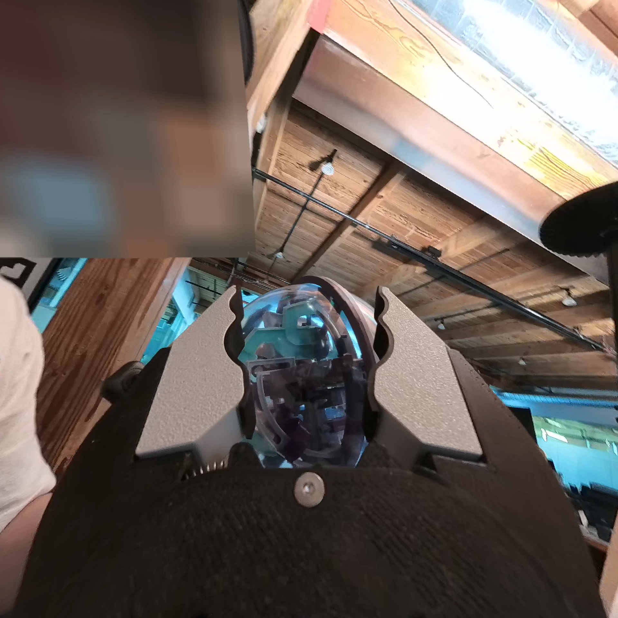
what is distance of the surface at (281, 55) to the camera 1.086 meters.
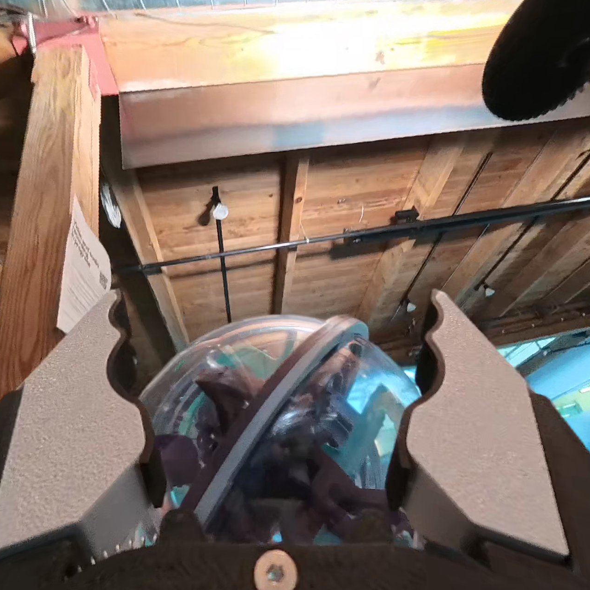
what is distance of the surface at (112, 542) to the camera 0.062 meters.
